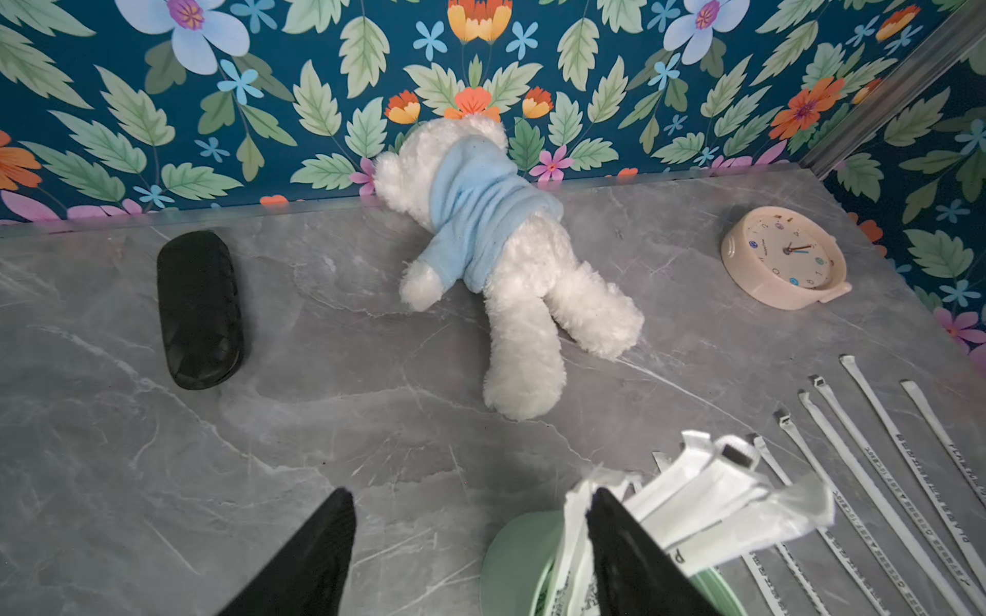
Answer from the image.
- Along the approach vector, what's the offset from the TCP to the light-blue sweater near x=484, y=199?
[a] 261 millimetres
[b] 507 millimetres
- a
- Should you shift left or right to be lined up with the black oblong case near x=196, y=278?
[a] right
[b] left
- b
- wrist camera: gripper needs up or down to point at the light-blue sweater?
[a] up
[b] down
- a
- what's the side-to-side gap from the fingers to the light-blue sweater
- right 7 millimetres
